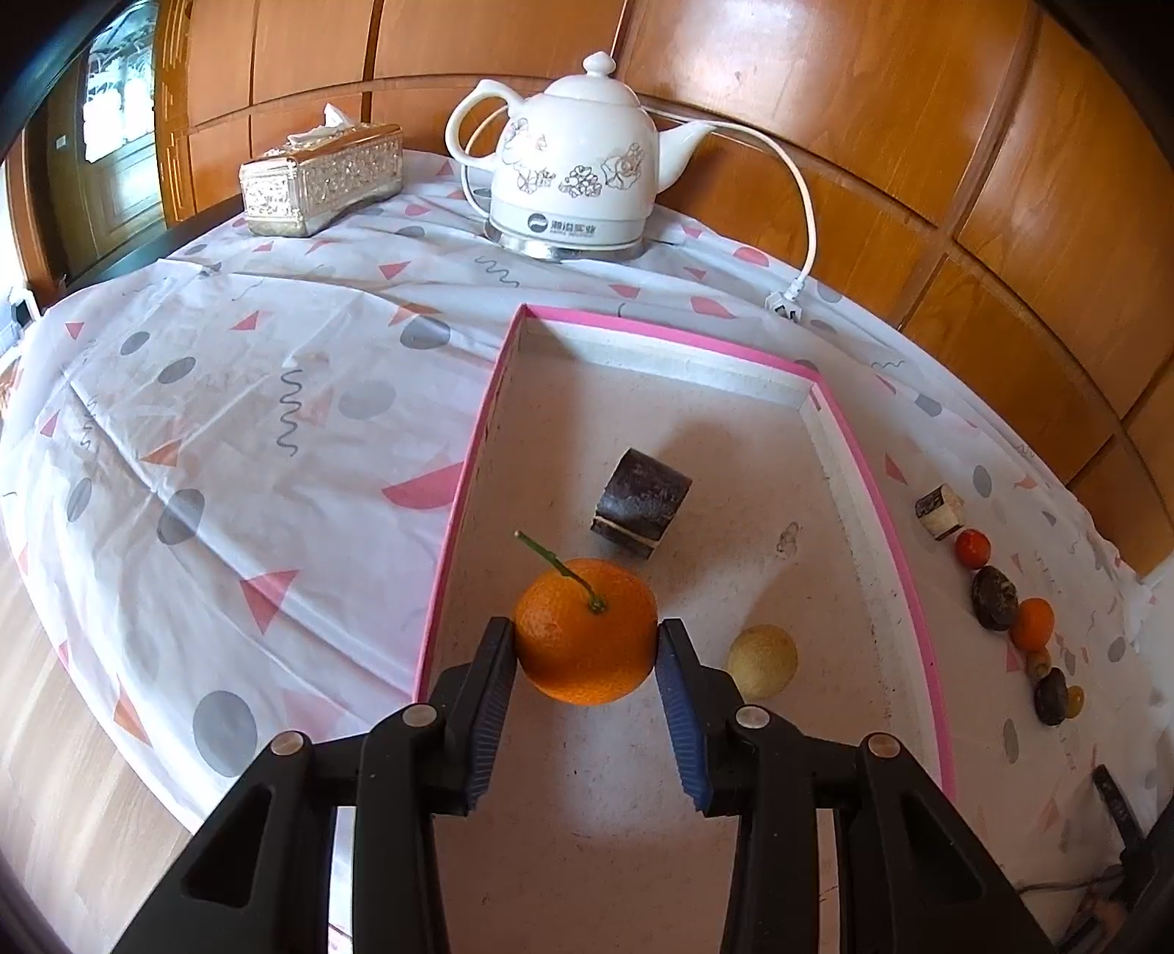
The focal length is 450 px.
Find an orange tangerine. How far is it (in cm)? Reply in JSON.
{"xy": [585, 632], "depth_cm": 10.8}
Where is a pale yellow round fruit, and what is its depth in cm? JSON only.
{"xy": [764, 661], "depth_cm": 13.5}
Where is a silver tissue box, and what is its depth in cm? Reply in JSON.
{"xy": [323, 180], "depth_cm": 30.2}
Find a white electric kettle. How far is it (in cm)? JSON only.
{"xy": [573, 188], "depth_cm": 28.5}
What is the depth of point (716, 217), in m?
0.392
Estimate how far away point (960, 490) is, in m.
0.279
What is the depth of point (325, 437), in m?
0.186
